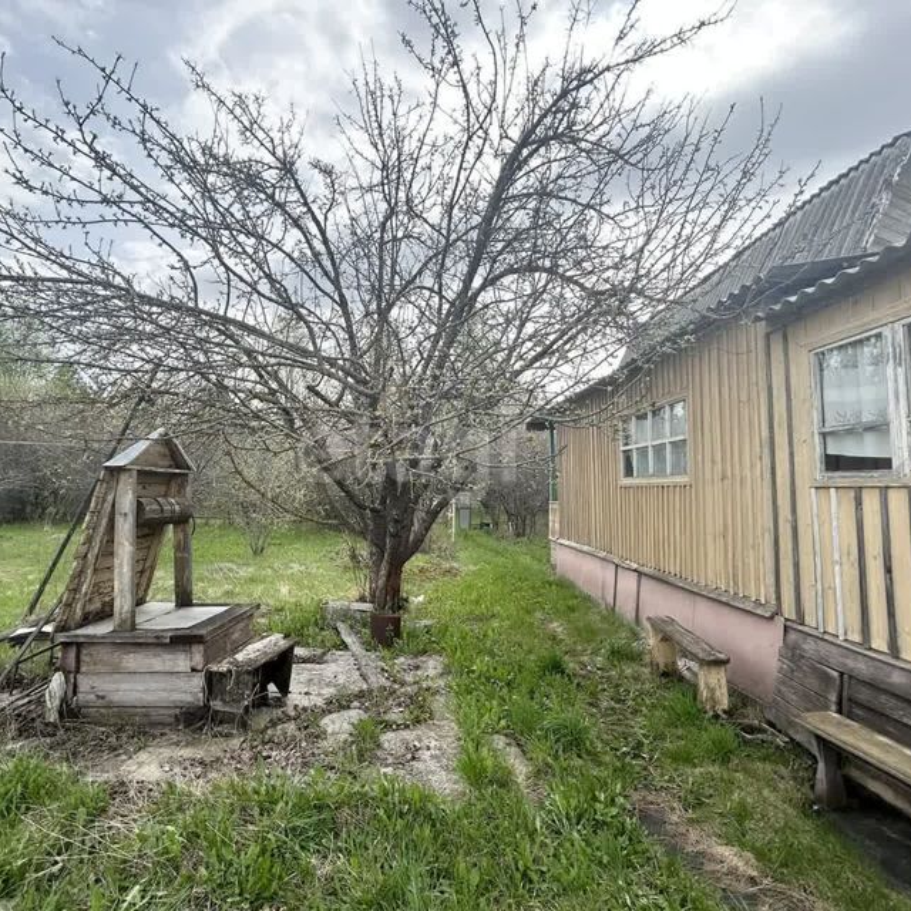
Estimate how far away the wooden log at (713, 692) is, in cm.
376.8
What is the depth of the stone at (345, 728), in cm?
353.5
